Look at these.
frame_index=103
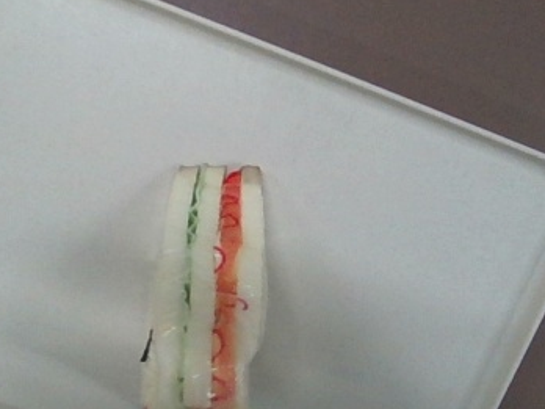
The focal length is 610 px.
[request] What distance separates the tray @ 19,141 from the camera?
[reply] 32.1 cm.
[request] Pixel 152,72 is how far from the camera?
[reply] 32.5 cm.
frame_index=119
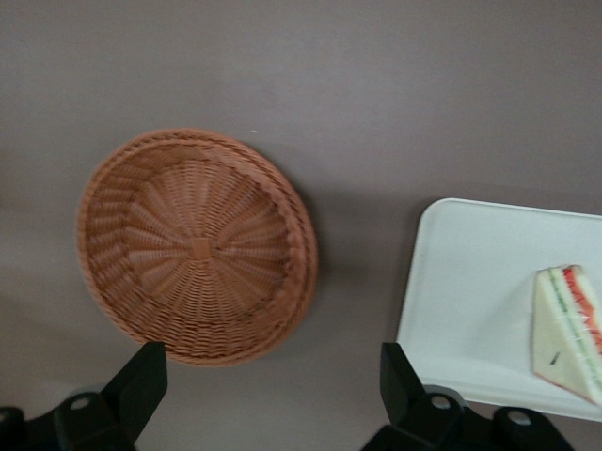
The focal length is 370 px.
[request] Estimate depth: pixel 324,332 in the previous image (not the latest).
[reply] 35.6 cm.
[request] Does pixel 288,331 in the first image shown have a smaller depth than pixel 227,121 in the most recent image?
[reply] Yes.
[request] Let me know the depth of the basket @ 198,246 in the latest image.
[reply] 46.6 cm.
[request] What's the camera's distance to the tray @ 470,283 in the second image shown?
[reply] 45.0 cm.
